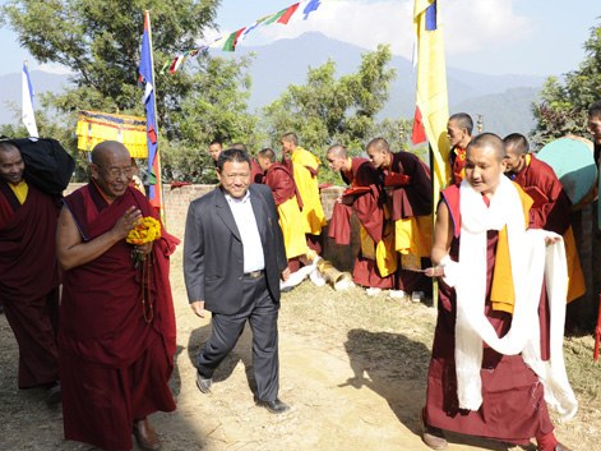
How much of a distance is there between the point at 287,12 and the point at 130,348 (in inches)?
187

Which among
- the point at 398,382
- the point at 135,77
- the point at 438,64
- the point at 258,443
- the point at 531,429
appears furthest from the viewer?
the point at 135,77

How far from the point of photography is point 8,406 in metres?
3.98

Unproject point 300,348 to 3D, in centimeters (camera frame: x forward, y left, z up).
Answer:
(490, 0, -109)

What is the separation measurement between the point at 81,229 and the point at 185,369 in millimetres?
2046

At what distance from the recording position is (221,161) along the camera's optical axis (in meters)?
3.43

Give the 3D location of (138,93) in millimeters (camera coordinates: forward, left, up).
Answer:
(15513, 4560, 3708)

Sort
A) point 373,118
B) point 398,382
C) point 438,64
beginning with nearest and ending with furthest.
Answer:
point 398,382, point 438,64, point 373,118

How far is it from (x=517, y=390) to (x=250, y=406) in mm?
1814

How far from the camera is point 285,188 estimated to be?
680 cm

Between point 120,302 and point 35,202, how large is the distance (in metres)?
1.60

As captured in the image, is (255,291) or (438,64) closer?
(255,291)

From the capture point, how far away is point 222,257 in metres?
3.50

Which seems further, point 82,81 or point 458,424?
point 82,81

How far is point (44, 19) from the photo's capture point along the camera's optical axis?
48.8ft

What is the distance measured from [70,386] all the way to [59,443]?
0.59 meters

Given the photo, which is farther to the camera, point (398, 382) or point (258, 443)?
point (398, 382)

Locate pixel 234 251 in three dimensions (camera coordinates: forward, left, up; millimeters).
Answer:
(3503, 421, -162)

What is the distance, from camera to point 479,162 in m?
2.64

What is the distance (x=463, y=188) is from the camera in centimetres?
274

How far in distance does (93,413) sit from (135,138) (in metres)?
7.24

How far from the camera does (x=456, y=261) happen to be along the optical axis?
285cm

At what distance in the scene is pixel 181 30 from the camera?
1518cm
